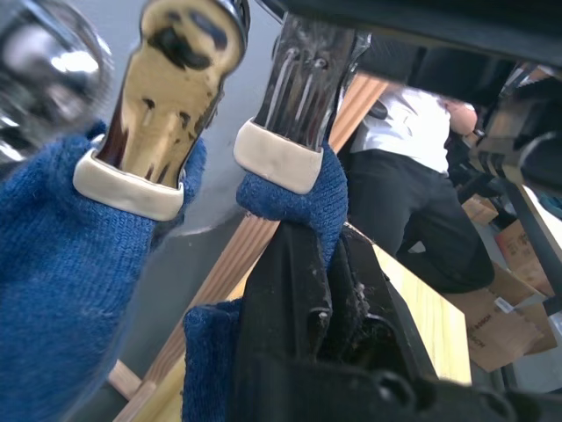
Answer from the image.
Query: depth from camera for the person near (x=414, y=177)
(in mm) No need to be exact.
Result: It's roughly 978 millimeters from the lens.
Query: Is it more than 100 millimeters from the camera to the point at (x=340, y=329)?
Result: No.
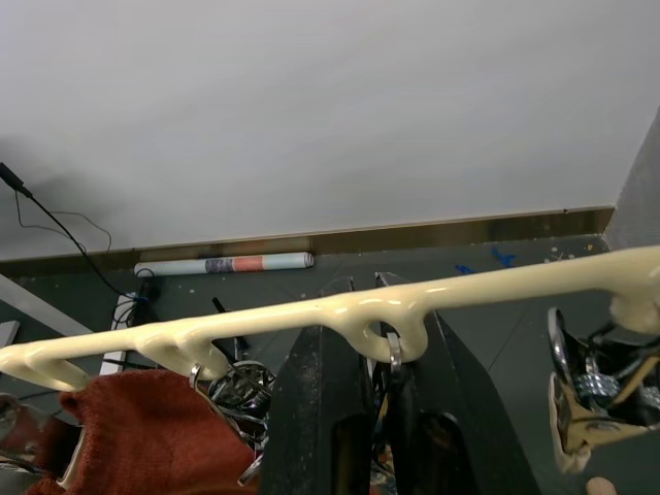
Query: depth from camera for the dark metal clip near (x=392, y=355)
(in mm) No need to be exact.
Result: It's roughly 67 millimeters from the lens.
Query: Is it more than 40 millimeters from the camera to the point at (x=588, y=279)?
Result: Yes.
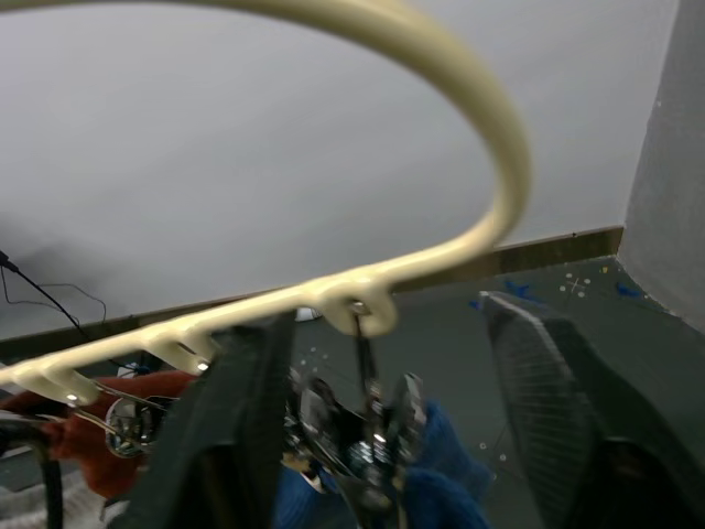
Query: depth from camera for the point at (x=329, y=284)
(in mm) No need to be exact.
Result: It's roughly 109 millimeters from the lens.
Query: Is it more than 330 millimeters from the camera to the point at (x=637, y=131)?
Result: Yes.
